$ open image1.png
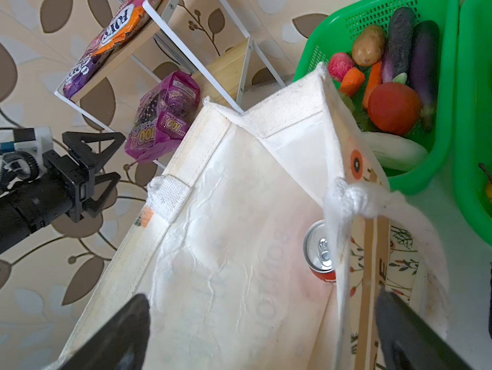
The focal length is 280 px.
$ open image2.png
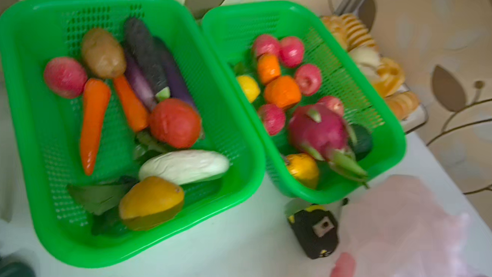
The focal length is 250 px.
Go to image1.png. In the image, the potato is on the right.
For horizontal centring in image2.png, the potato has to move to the right.
